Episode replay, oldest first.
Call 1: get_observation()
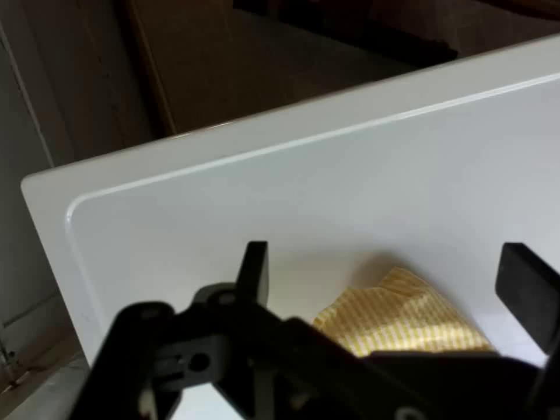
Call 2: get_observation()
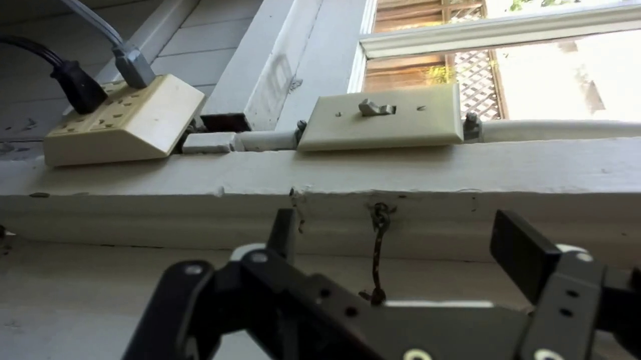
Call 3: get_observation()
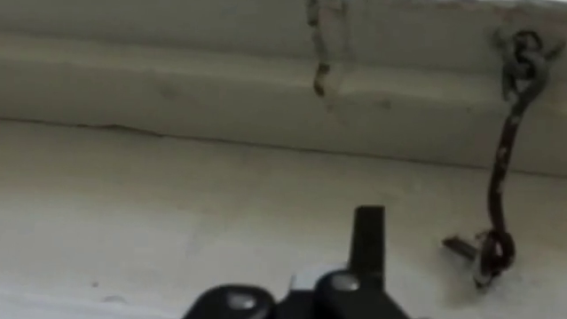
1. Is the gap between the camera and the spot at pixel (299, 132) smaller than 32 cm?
yes
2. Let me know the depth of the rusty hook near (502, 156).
That's 17.2 cm.
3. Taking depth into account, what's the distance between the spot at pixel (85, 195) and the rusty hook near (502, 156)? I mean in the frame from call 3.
~13.3 cm
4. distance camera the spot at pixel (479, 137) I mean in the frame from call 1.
It's roughly 42.4 cm from the lens.
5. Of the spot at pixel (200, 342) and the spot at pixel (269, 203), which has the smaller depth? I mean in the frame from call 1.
The spot at pixel (200, 342), it seems.
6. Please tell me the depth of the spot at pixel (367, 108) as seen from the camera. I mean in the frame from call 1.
Roughly 43.2 cm.
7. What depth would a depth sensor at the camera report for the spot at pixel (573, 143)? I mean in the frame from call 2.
The spot at pixel (573, 143) sits about 22.3 cm away.
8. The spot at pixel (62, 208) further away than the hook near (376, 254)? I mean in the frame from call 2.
yes
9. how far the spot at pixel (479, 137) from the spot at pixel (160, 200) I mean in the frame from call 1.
Estimated: 34.5 cm.
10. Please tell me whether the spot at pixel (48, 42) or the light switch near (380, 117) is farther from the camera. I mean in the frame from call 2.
The spot at pixel (48, 42), by depth.
